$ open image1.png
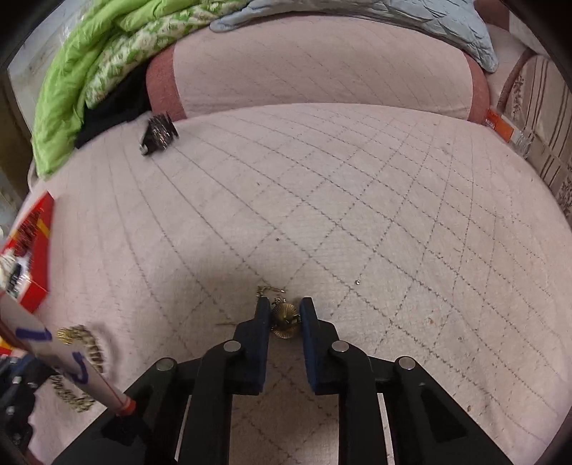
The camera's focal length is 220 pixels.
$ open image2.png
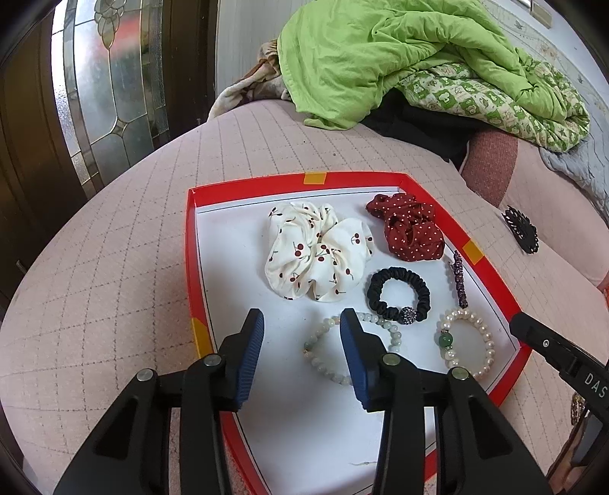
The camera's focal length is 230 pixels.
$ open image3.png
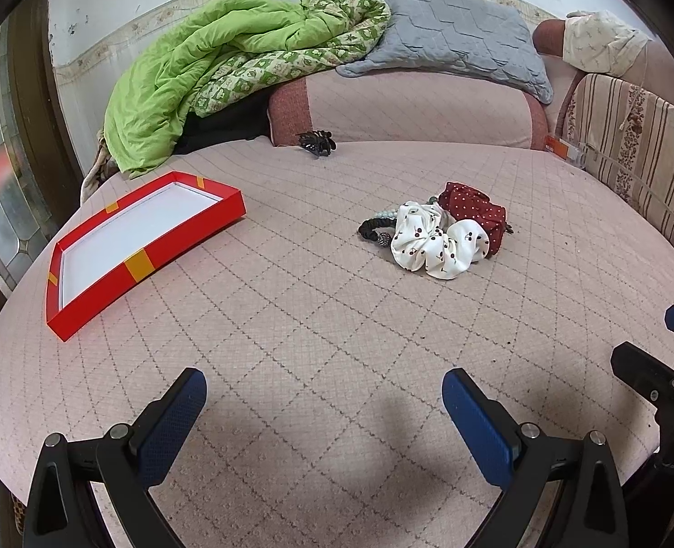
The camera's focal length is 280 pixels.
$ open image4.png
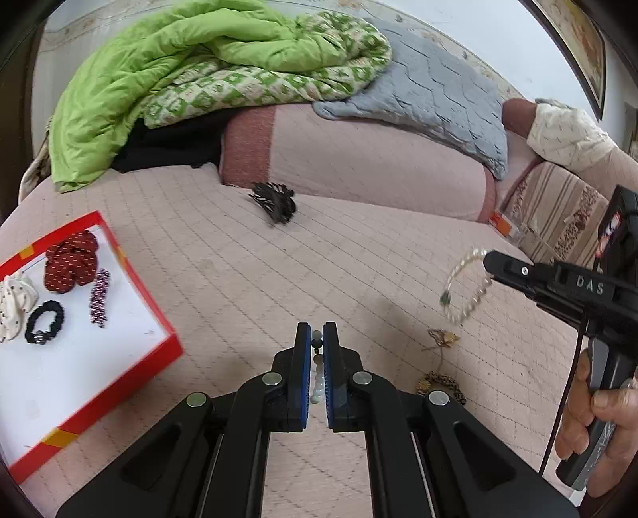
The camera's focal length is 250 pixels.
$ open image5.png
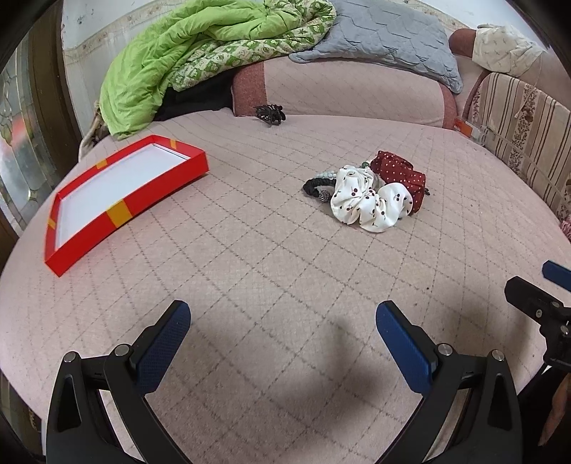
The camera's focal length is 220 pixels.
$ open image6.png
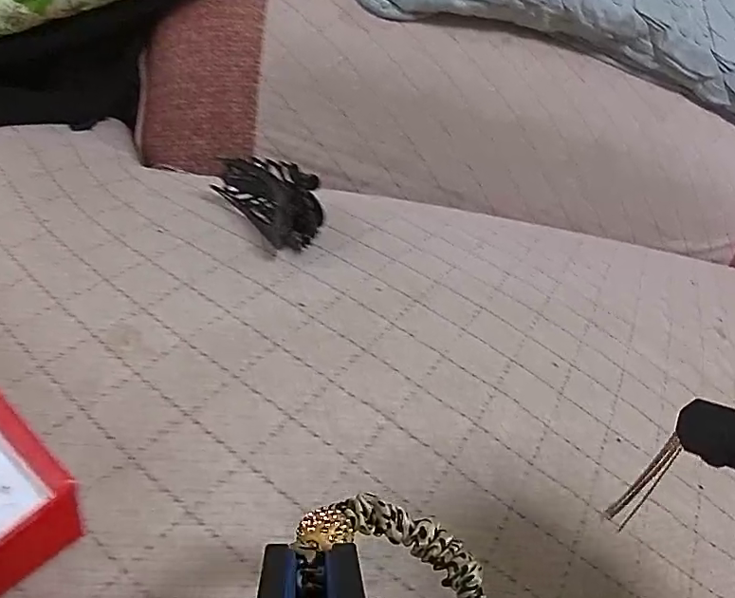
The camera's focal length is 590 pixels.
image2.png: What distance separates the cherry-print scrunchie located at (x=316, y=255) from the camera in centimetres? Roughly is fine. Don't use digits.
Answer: Fourteen centimetres.
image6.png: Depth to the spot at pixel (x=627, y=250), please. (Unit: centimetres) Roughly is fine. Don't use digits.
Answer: Fifty-seven centimetres.
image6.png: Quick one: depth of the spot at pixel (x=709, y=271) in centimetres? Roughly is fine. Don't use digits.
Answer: Sixty-two centimetres.
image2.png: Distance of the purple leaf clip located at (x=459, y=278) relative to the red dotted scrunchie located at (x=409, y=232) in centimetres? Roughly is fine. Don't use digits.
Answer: Seven centimetres.
